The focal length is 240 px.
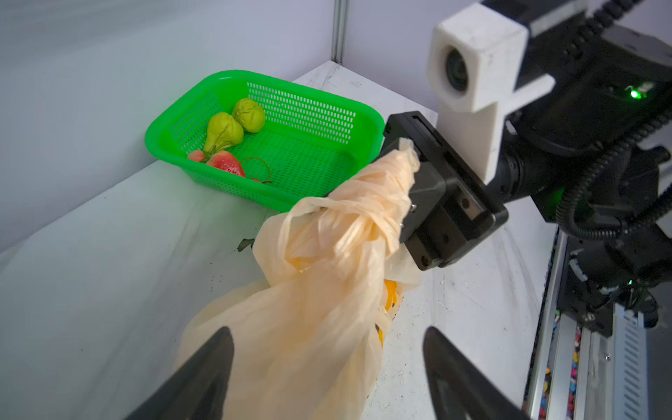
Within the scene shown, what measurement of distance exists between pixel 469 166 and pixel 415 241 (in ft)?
0.20

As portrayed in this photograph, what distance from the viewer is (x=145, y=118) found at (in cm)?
44.5

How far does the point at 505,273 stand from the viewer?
40.6 centimetres

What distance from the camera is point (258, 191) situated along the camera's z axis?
346mm

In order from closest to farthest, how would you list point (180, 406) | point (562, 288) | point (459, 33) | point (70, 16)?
point (180, 406), point (459, 33), point (70, 16), point (562, 288)

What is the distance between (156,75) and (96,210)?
0.808ft

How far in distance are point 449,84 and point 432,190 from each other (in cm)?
5.4

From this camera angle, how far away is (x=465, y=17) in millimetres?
96

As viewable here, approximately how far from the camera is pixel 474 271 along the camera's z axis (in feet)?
1.32

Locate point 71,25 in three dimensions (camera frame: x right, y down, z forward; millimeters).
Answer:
(-351, -230, 319)

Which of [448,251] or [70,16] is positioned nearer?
[448,251]

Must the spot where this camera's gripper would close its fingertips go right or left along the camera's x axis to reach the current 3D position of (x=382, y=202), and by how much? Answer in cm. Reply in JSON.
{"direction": "right", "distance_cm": 2.9}

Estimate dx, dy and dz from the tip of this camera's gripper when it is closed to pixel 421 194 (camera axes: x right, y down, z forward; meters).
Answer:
(0.056, -0.058, 0.049)

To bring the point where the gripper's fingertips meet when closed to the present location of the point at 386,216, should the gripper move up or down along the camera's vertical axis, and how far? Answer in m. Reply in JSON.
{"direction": "up", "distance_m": 0.046}

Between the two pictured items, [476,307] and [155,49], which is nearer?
[476,307]

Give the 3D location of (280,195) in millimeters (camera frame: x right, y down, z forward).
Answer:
(-72, -16, 341)

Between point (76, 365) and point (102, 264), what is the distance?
0.13 m

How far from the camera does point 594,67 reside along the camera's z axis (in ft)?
0.42

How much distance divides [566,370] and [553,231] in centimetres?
23.6

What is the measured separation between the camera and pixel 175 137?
0.43m

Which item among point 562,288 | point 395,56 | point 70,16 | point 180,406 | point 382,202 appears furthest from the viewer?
point 395,56

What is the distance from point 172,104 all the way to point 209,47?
144 millimetres

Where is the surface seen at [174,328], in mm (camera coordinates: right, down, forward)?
(-213, 156, 324)

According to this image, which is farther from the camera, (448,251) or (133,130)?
(133,130)

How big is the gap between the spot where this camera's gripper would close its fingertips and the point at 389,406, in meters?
0.28

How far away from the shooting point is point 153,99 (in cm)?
43.9

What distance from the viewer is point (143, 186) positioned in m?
0.45
